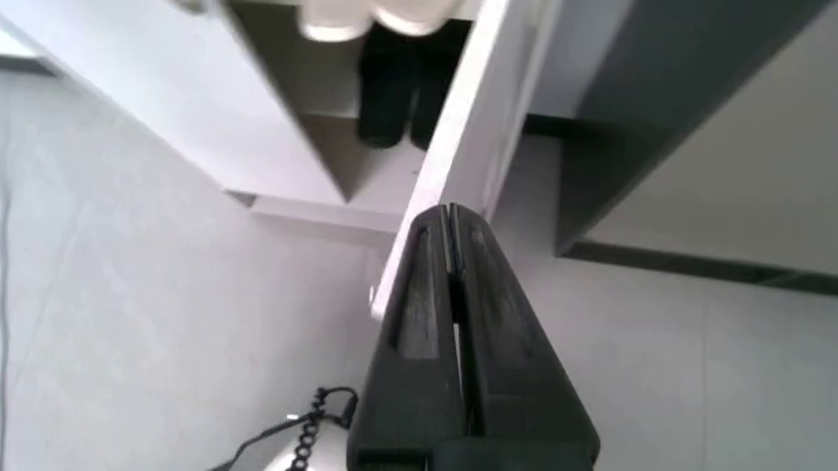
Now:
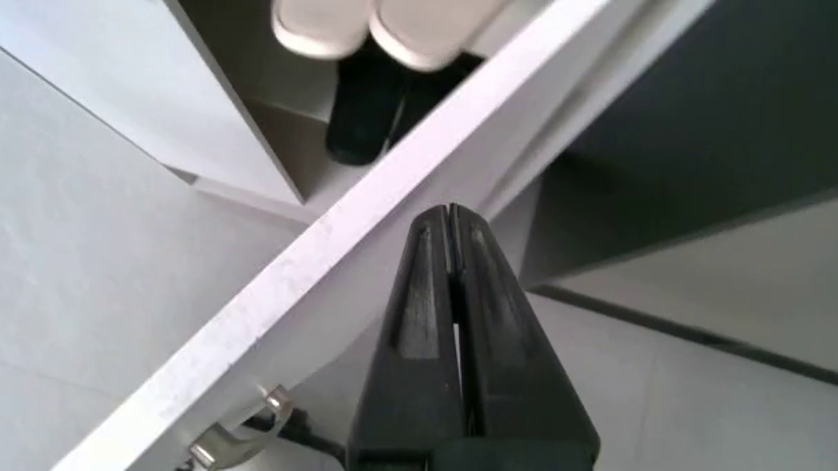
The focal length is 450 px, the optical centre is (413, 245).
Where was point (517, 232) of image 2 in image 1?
[546, 206]
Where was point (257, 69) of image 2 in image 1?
[293, 85]
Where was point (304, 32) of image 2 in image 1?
[325, 23]
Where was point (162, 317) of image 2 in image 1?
[239, 329]
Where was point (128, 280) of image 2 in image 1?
[207, 300]
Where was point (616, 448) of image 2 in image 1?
[681, 399]
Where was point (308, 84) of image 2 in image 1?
[336, 90]
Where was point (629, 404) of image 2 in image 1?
[687, 354]
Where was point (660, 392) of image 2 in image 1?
[716, 337]
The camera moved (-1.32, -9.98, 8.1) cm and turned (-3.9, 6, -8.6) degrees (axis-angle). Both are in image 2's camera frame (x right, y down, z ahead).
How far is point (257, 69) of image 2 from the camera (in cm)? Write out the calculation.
Match in image 1: (293, 85)
Lens distortion: small
Corrected for the turn = (293, 85) rotated by (3.9, -6, 8.6) degrees = (266, 23)
Parallax in y = 23 - 69 = -46 px
Pixels from centre = 23 - 245 = -222 px
Depth = (focal length × move down - pixels from centre × move ahead) / parallax = (450 × (-9.98) - (-222) × 8.1) / (-46) = (-4491 - (-1798.2)) / (-46) = -2692.8 / (-46) = 58.5 cm
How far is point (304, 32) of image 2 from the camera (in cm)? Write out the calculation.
Match in image 1: (325, 23)
Lens distortion: small
Corrected for the turn = (325, 23) rotated by (3.9, -6, 8.6) degrees = (310, -37)
Parallax in y = -37 - 32 = -69 px
Pixels from centre = -37 - 245 = -282 px
Depth = (focal length × move down - pixels from centre × move ahead) / parallax = (450 × (-9.98) - (-282) × 8.1) / (-69) = (-4491 - (-2284.2)) / (-69) = -2206.8 / (-69) = 32.0 cm
